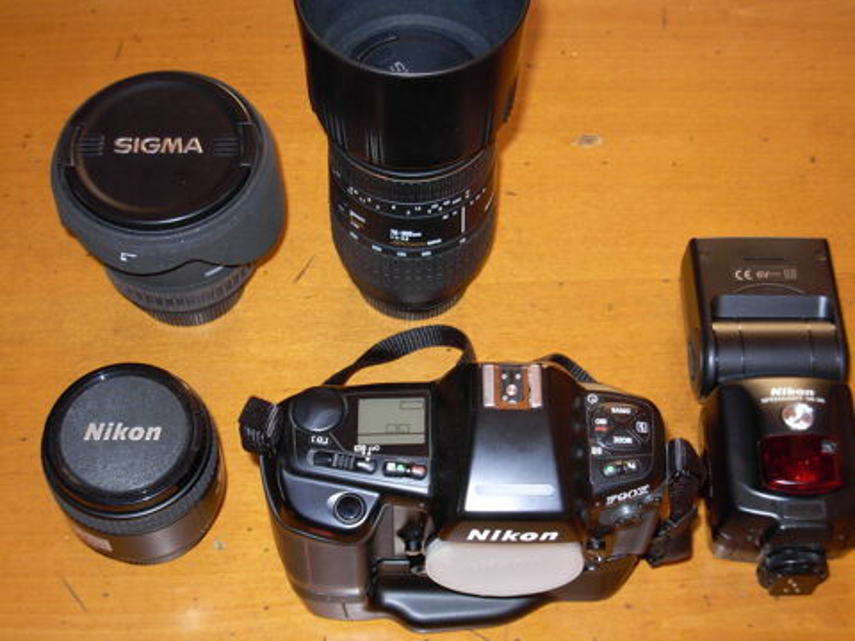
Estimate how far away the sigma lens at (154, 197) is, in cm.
73.0
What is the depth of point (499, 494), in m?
0.608
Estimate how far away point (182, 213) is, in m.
0.680
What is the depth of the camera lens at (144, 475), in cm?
69.2
